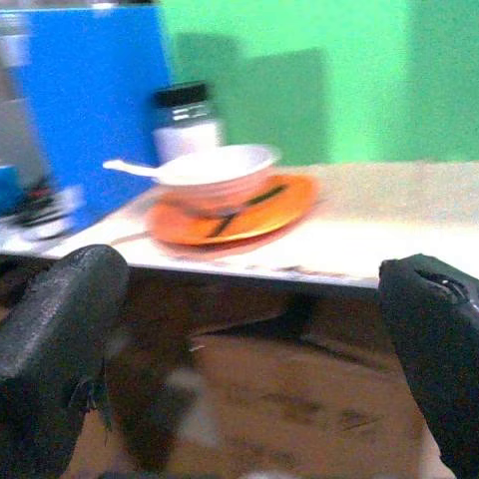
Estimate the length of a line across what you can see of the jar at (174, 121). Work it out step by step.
True span ≈ 10.2 cm
Opposite edges: (153, 128), (211, 111)
Span in pixels = √((211 − 153)² + (128 − 111)²) = 60 px
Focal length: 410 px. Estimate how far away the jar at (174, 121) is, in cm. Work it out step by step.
Depth = focal length × true span / span in pixels = 410 × 10.2 / 60 = 69.7 cm
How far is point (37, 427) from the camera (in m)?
0.06
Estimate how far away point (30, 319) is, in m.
0.07
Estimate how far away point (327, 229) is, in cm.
45.5
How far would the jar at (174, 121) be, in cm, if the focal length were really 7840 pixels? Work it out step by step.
Depth = focal length × true span / span in pixels = 7840 × 10.2 / 60 = 1332.8 cm
